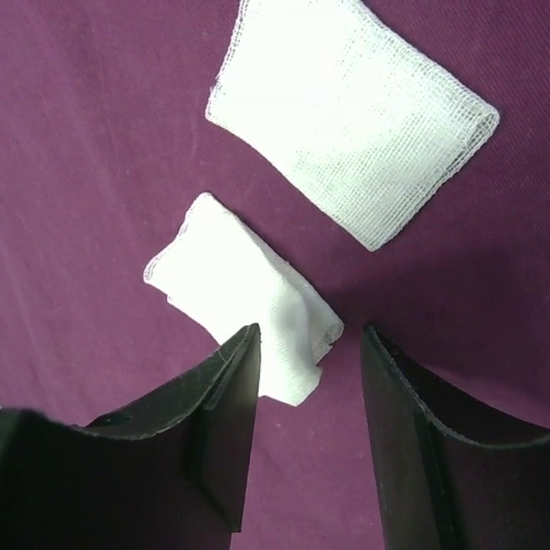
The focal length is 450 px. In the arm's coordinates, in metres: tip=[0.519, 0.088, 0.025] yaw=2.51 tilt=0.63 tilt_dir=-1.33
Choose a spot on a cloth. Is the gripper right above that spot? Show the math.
Cloth: at (362, 120)
Where the gripper would land: (319, 326)
Offset right in the image: about 0.013 m
Offset up in the image: about 0.069 m
Image right, in the arm's axes = (cos(yaw), sin(yaw)) = (cos(2.51), sin(2.51)) = (-0.807, 0.590)
Image up, in the arm's axes = (-sin(yaw), cos(yaw)) = (-0.590, -0.807)
Move = offset right * image right + offset up * image up = 0.013 * (-0.807, 0.590) + 0.069 * (-0.590, -0.807) = (-0.051, -0.048) m
Goal = tip + move = (0.519, 0.088) + (-0.051, -0.048) = (0.468, 0.040) m
Length of the move = sqrt((-0.051)^2 + (-0.048)^2) = 0.070 m
Lined up (within 0.02 m)? 0.070 >= 0.02, so no
